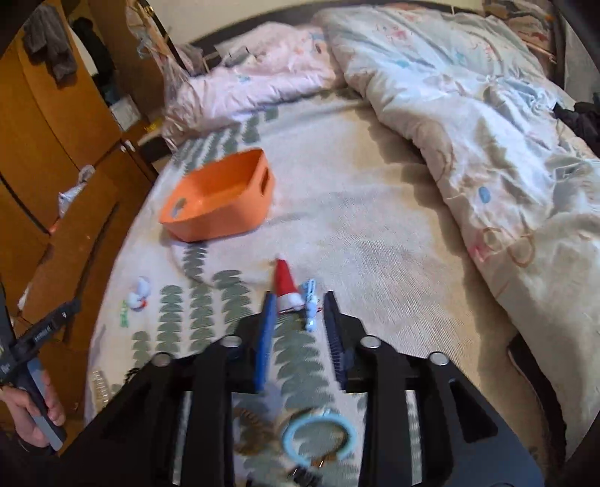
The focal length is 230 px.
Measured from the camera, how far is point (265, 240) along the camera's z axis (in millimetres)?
325

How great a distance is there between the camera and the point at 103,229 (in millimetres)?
839

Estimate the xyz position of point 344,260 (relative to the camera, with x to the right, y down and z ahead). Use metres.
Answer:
(0.056, 0.023, 0.265)

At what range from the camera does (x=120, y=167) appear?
1108mm

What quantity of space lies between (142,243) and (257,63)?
2.407ft

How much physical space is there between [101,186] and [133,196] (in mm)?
438

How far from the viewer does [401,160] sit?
1.148 feet

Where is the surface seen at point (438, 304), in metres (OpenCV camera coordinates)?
(0.148, 0.066, 0.203)

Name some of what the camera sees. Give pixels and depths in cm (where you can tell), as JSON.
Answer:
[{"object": "light blue ring bracelet", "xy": [319, 431]}, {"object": "pale blue clip", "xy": [310, 305], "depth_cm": 23.2}]

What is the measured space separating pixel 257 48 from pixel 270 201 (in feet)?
2.93

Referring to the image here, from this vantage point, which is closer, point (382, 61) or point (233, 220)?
point (233, 220)

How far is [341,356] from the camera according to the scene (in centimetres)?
7.4

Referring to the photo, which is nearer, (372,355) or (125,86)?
(372,355)

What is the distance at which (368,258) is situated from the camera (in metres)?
0.26

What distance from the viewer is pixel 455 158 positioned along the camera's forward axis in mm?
238

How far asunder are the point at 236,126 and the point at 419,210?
604 millimetres

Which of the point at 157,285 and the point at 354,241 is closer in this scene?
the point at 354,241

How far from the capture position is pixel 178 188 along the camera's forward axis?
403 mm
